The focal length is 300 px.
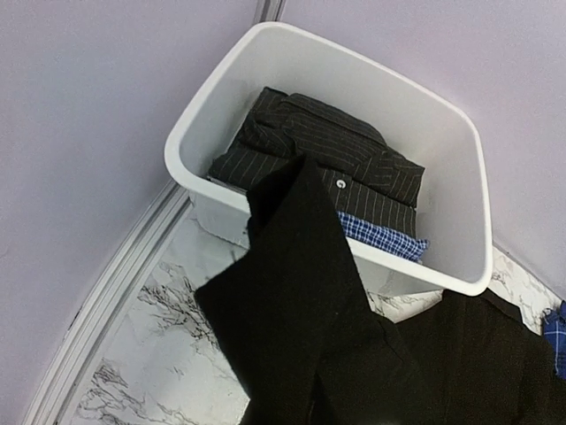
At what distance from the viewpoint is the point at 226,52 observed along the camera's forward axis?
361 millimetres

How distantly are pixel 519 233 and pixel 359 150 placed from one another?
1.326ft

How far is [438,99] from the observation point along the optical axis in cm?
36.1

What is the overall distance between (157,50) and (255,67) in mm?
161

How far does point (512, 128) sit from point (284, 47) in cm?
35.4

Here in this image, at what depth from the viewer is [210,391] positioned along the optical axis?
303 millimetres

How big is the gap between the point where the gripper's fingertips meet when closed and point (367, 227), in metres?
0.18

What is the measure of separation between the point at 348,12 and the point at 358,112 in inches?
5.88

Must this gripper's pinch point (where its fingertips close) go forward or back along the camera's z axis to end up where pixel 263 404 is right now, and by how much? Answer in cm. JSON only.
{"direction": "back", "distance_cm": 2.7}

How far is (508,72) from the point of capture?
0.940 ft

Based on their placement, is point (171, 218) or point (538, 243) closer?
point (171, 218)

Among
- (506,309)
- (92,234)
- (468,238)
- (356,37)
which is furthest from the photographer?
(506,309)

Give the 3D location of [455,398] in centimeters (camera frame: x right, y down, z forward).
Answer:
(26.3, 28.3, 36.0)

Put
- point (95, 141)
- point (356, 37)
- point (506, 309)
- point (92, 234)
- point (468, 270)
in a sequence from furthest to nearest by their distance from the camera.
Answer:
point (506, 309) > point (356, 37) > point (468, 270) > point (92, 234) > point (95, 141)

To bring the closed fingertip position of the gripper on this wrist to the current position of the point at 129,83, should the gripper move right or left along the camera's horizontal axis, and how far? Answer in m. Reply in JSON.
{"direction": "left", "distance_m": 0.137}

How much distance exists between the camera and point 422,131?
41.0 cm

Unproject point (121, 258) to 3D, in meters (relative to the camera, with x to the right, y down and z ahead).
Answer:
(-0.212, 0.050, 0.337)

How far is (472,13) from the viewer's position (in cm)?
25.5

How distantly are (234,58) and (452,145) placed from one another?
0.33 meters

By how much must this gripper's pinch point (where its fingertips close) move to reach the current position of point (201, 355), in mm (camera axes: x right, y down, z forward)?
(-104, 109, 225)

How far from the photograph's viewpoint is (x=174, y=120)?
0.34 metres

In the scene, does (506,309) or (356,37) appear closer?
(356,37)

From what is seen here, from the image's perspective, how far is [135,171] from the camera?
30.3 centimetres

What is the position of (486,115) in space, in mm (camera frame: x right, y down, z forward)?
(290, -150, 353)

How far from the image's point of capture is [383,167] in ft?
1.25

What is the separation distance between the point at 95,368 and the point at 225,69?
37.1cm

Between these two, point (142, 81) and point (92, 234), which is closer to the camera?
point (142, 81)
